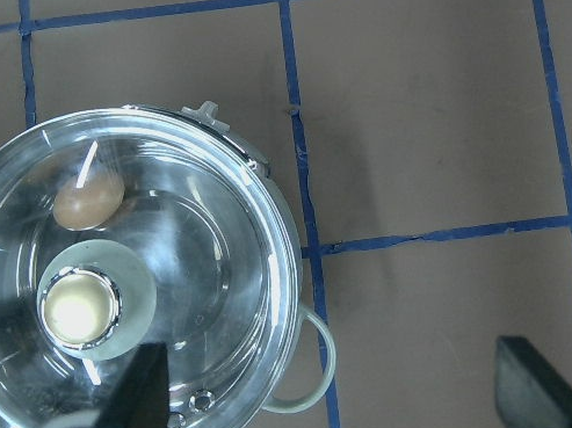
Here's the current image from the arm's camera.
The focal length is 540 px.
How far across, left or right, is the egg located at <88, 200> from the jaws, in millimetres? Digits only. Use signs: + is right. -164
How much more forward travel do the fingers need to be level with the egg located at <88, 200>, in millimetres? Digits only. 249
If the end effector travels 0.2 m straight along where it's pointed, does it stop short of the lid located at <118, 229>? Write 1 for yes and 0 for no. 1
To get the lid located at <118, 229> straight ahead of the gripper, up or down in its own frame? down
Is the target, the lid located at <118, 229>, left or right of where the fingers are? left
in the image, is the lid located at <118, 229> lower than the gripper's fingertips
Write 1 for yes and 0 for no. 0
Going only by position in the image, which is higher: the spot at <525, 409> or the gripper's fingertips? the gripper's fingertips
